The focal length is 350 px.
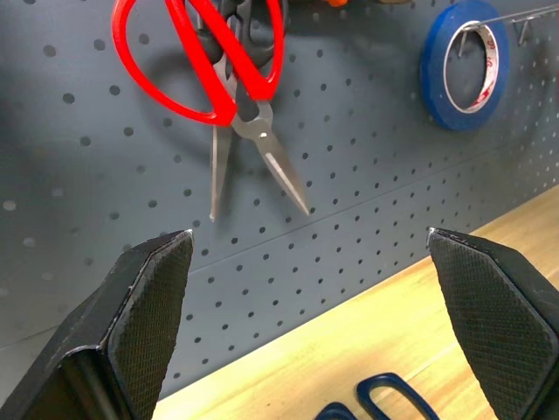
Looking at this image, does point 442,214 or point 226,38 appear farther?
point 442,214

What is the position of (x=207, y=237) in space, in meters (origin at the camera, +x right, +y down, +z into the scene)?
(-0.056, 0.020, 0.270)

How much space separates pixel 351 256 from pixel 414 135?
137 millimetres

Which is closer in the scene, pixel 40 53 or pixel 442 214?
pixel 40 53

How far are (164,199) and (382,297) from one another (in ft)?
0.78

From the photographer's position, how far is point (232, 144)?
25.3 centimetres

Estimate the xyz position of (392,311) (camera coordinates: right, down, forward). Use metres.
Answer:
(0.111, 0.097, 0.336)

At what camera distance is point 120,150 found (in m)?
0.22

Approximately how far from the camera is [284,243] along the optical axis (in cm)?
31.0

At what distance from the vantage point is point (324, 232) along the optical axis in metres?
0.33

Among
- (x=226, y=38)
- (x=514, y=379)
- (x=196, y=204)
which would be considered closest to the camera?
(x=514, y=379)

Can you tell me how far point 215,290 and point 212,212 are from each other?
0.240ft

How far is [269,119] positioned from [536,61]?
1.215 feet

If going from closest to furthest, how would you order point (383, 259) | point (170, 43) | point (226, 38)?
1. point (226, 38)
2. point (170, 43)
3. point (383, 259)

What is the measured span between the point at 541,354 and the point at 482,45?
1.201 ft

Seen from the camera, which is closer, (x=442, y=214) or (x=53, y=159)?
(x=53, y=159)

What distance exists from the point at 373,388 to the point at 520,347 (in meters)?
0.23

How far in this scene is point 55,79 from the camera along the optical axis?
0.19m

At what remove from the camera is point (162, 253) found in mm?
82

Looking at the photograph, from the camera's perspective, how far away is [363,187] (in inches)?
13.05

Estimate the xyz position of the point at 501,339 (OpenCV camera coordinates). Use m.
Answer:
(0.046, 0.027, 0.071)

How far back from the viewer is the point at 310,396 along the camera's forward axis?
271 millimetres

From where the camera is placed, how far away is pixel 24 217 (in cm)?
20.7
